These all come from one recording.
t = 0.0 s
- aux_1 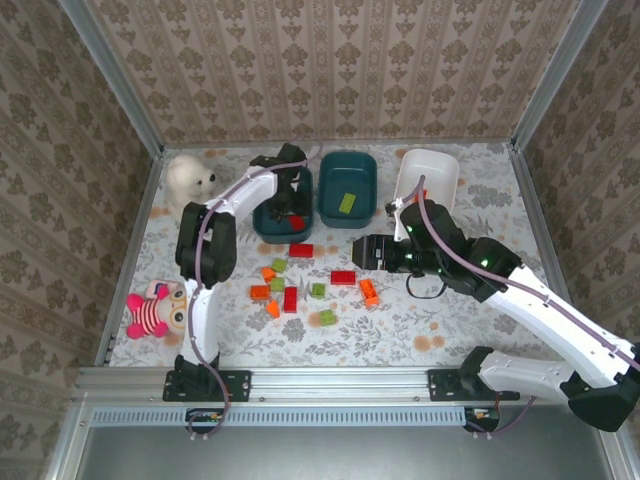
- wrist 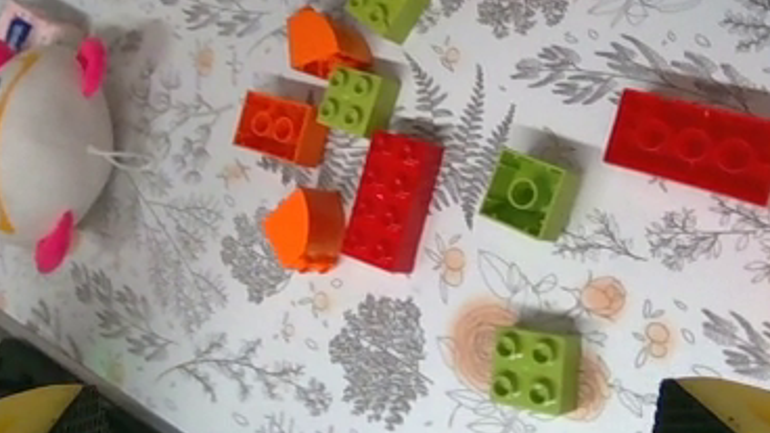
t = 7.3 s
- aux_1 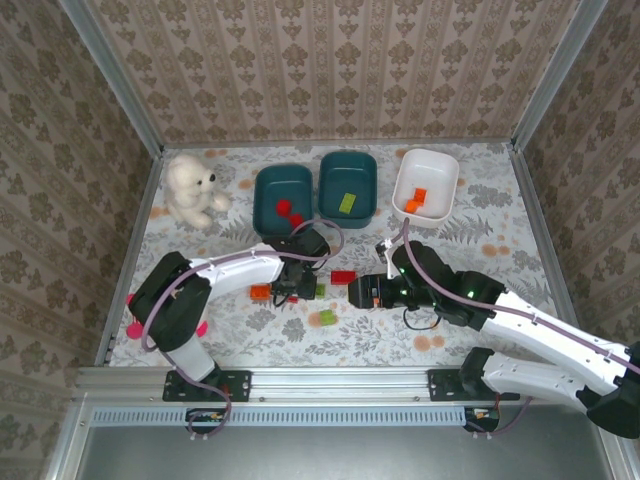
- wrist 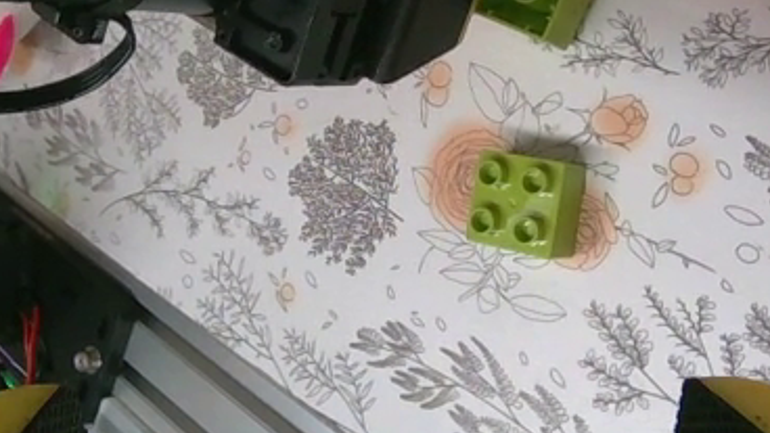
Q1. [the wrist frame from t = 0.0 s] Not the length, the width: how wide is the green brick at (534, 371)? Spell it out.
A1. Thirty-six millimetres

